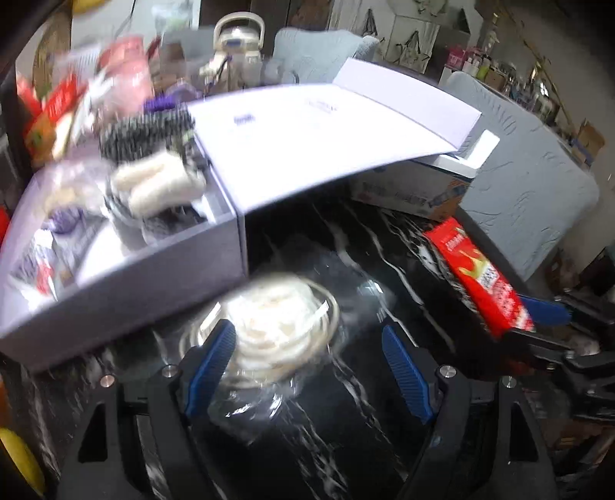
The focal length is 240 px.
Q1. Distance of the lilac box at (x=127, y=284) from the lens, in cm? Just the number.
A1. 9.6

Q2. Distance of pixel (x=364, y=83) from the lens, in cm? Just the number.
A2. 25.1

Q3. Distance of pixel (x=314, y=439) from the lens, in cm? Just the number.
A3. 10.4

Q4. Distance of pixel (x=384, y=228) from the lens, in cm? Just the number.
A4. 21.2

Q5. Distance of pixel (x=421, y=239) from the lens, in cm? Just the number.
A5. 21.2

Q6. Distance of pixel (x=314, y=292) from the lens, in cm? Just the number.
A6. 16.2

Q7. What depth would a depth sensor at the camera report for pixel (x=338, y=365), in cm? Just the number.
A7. 13.3

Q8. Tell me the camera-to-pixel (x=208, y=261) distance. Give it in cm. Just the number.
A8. 12.4

